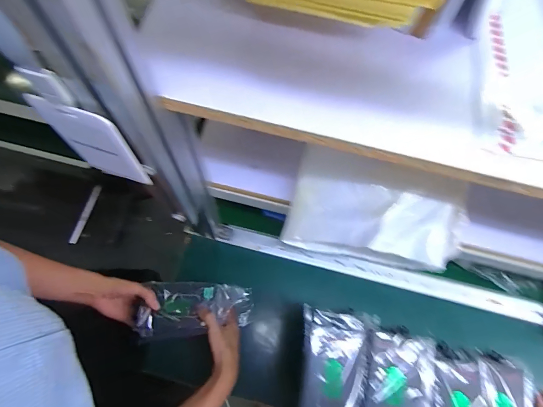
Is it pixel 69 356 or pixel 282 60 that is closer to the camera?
pixel 282 60

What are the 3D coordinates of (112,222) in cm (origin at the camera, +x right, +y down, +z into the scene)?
(-58.2, 7.2, 113.1)

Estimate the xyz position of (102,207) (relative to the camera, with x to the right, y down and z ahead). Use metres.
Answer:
(-0.601, 0.015, 1.100)

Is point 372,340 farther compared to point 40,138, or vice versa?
point 40,138

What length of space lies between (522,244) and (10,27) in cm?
65.9

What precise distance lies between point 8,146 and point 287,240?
2.221 ft

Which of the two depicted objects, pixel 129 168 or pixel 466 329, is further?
pixel 466 329

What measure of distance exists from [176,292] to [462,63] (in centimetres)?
52.8

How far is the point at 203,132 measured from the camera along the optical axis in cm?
51.8

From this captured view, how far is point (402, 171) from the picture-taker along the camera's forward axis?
1.299 ft

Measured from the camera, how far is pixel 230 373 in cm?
50.9

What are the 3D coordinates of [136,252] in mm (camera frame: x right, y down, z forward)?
(-510, 187, 1168)

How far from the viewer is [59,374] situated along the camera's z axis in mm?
328

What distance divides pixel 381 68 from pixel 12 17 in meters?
0.27

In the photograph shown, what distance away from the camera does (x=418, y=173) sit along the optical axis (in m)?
0.39

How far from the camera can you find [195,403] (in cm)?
46.1

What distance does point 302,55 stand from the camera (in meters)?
0.29

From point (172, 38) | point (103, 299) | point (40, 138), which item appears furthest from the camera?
point (40, 138)

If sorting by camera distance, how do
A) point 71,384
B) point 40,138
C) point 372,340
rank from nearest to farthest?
point 71,384
point 372,340
point 40,138

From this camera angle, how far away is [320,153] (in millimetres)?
456

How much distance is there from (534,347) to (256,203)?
0.74 metres

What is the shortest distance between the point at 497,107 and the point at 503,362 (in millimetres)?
450

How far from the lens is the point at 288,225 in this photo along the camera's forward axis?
0.46 meters
